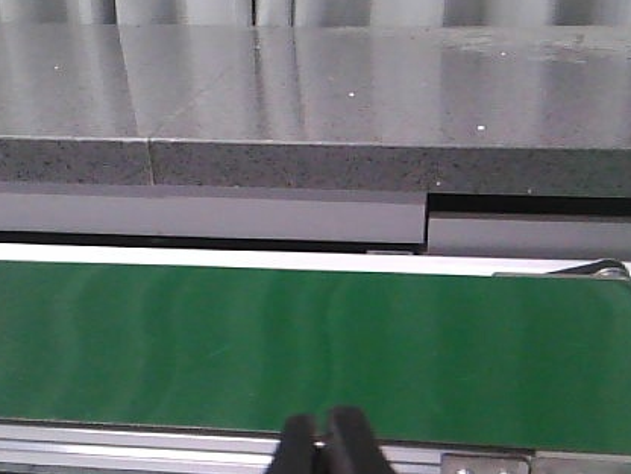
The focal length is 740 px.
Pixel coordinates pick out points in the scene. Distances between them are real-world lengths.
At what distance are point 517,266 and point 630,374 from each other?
0.264 m

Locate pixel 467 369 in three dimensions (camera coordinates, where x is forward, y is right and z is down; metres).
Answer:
(0.338, 0.069, 0.060)

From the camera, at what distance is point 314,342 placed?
362 millimetres

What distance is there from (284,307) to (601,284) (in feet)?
0.572

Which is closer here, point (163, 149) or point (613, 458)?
point (613, 458)

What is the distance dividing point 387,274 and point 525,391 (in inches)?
4.82

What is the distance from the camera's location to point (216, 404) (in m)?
0.318

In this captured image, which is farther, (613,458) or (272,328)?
(272,328)

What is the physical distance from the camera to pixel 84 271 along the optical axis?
1.432 feet

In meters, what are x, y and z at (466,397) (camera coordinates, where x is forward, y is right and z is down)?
(0.319, 0.065, 0.069)

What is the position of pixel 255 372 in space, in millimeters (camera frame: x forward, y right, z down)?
(339, -27, 62)

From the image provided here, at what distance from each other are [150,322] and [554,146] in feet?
1.093

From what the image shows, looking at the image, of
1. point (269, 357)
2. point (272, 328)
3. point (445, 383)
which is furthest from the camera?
point (272, 328)

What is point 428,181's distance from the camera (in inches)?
22.69

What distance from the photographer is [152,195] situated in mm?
619

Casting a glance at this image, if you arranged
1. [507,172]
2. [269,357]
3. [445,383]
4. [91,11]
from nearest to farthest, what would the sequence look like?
[445,383], [269,357], [507,172], [91,11]

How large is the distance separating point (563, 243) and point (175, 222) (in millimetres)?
319

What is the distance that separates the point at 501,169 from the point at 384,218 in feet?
0.326

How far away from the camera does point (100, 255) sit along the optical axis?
2.046ft

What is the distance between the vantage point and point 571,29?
3.529 ft

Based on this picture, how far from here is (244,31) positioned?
1.097m

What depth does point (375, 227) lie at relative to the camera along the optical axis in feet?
2.004

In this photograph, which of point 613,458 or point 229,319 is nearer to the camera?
point 613,458
